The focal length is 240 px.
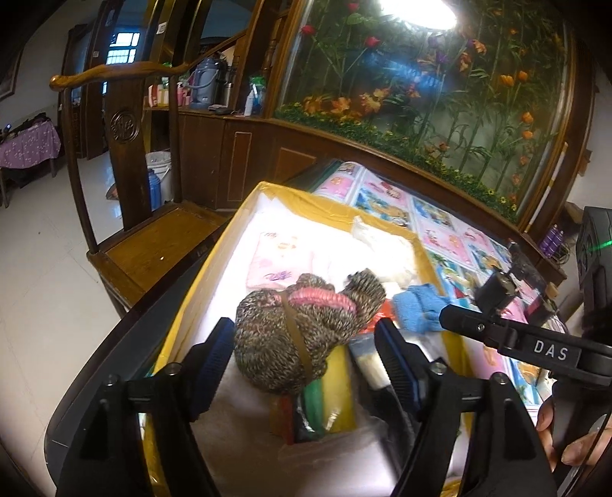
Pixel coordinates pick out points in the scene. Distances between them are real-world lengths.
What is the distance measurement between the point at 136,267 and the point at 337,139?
115.5cm

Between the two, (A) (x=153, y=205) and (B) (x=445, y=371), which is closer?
(B) (x=445, y=371)

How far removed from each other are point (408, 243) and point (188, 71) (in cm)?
189.8

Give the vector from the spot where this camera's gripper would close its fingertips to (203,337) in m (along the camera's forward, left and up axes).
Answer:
(0.026, 0.076, -0.026)

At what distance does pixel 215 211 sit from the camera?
5.006 feet

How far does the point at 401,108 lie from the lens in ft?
3.451

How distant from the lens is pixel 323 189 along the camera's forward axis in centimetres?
43.3

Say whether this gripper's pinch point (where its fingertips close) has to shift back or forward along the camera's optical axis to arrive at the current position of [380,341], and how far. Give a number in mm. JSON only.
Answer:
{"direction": "back", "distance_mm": 24}

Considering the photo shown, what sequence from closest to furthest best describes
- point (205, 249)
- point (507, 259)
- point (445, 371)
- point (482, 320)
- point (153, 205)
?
1. point (445, 371)
2. point (482, 320)
3. point (205, 249)
4. point (507, 259)
5. point (153, 205)

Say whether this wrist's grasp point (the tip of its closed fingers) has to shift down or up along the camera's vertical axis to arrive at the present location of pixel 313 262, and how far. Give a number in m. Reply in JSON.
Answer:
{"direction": "up", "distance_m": 0.030}

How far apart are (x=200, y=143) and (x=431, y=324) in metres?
1.558

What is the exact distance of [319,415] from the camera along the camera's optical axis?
0.359 ft

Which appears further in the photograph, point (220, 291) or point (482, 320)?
point (220, 291)

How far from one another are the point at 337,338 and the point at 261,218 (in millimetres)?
205

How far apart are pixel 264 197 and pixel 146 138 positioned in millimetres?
1907

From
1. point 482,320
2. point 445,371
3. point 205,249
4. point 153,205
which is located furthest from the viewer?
point 153,205

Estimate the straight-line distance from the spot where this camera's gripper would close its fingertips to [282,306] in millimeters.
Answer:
15

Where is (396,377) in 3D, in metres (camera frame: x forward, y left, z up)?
(0.082, -0.037, -0.049)

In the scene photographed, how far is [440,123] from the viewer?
3.389ft

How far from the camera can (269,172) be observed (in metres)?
1.438

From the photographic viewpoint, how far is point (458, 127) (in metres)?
1.005

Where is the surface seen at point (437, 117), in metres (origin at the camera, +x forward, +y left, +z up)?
(1.023, -0.759, 0.805)

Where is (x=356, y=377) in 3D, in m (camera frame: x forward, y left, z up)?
(0.140, -0.034, -0.080)

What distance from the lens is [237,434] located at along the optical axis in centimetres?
11.2

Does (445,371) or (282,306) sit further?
(282,306)

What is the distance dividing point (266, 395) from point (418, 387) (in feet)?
0.360

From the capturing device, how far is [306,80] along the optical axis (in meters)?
1.116
